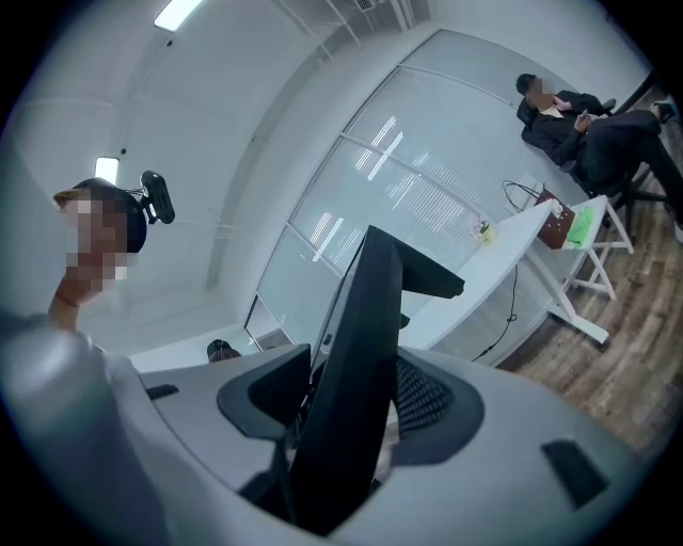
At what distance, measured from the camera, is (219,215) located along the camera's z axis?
179.6 centimetres

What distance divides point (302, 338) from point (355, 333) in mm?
1814

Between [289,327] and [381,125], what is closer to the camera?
[381,125]

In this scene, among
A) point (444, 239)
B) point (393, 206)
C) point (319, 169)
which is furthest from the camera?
point (319, 169)

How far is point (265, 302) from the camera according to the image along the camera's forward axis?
190.9 centimetres

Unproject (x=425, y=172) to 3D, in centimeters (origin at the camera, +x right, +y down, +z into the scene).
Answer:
(56.7, -69.8, 101.6)

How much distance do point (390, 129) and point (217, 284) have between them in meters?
3.43

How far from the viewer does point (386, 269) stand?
0.360 feet

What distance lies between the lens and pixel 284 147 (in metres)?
1.55

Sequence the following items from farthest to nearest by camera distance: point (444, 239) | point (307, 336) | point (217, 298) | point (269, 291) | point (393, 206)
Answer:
point (217, 298) > point (269, 291) > point (307, 336) > point (393, 206) > point (444, 239)

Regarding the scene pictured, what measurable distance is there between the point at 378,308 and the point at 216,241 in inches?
109.22

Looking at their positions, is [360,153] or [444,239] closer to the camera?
[444,239]

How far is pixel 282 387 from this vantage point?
0.212 ft

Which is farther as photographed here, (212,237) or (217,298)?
(217,298)

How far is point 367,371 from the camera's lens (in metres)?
0.07

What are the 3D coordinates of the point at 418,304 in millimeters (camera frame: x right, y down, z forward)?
(516, 270, 1102)

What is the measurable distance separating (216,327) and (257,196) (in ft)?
7.14

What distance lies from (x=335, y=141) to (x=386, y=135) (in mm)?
477

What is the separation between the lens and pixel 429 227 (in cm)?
105.5

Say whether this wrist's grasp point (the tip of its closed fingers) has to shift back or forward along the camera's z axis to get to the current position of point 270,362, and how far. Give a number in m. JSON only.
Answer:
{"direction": "back", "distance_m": 0.042}

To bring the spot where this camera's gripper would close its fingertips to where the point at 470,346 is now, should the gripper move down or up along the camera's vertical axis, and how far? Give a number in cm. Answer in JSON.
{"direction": "down", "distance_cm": 56.0}

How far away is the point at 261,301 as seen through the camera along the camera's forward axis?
1941 mm

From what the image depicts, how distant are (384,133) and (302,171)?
85.5cm

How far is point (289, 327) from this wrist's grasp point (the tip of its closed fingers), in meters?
1.88

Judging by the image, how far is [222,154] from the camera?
1.31 meters

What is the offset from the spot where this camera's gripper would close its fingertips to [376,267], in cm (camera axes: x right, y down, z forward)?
(2.6, -5.3, 0.2)

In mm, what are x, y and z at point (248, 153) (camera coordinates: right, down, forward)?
(-1216, -1399, 1542)
